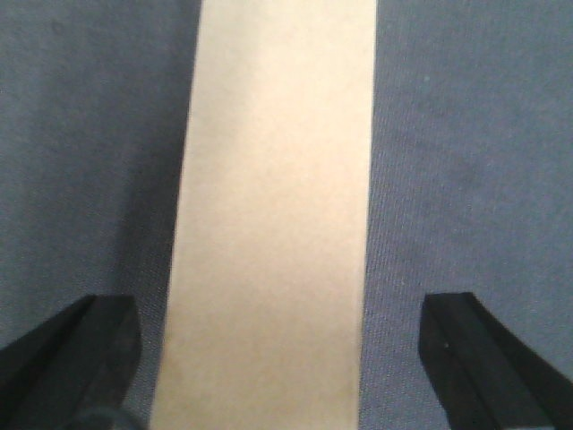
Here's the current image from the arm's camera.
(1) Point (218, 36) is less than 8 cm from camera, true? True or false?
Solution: False
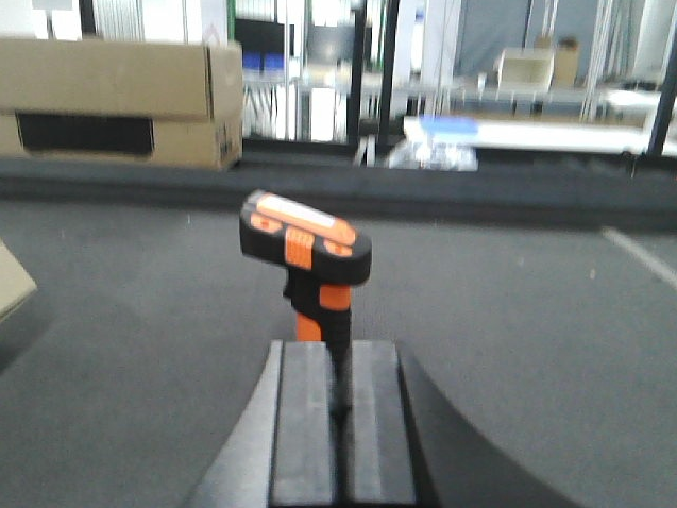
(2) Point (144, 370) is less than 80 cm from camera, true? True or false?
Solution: True
